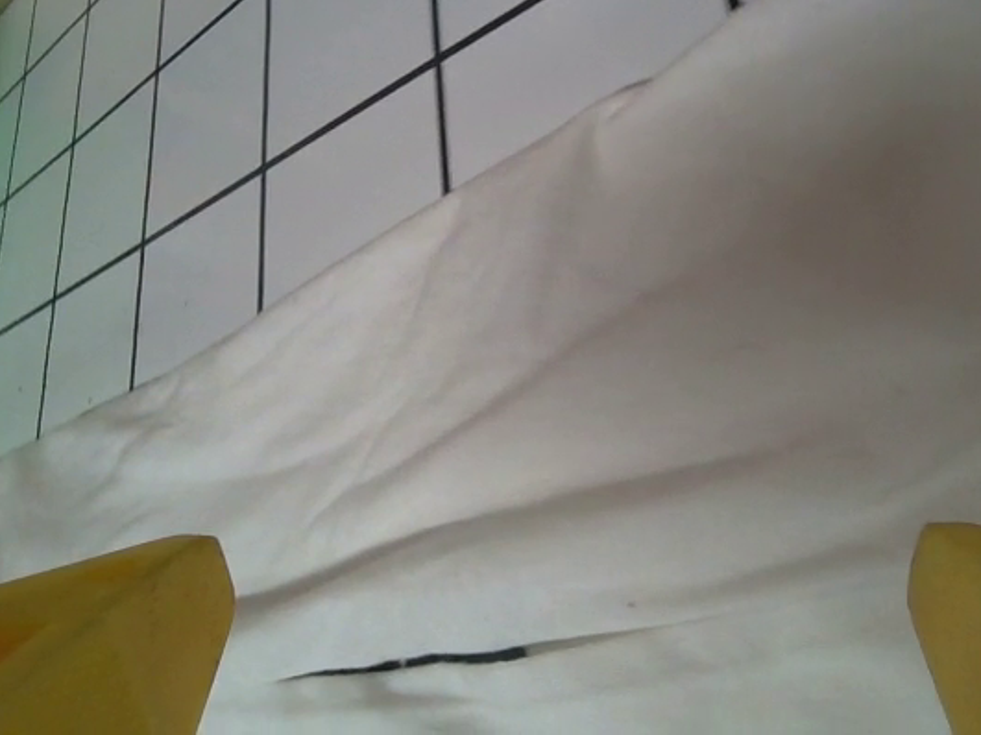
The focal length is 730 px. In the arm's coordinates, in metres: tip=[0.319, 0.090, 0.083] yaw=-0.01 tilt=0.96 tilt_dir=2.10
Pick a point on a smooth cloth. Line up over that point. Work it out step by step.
Smooth cloth: at (736, 311)
Going straight down, the gripper lands at: (772, 555)
Offset right in the picture ~ -0.002 m
Offset up in the picture ~ 0.052 m
Picture right, in the arm's axes = (cos(yaw), sin(yaw)) = (cos(-0.01), sin(-0.01)) = (1.000, -0.010)
Picture up, in the arm's axes = (-sin(yaw), cos(yaw)) = (0.010, 1.000)
Move = offset right * picture right + offset up * picture up = -0.002 * (1.000, -0.010) + 0.052 * (0.010, 1.000) = (-0.001, 0.052) m
Goal = tip + move = (0.319, 0.090) + (-0.001, 0.052) = (0.318, 0.142) m
Length of the move = sqrt((-0.001)**2 + 0.052**2) = 0.052 m
Lined up before the move (within 0.02 m)? 0.052 >= 0.02, so no
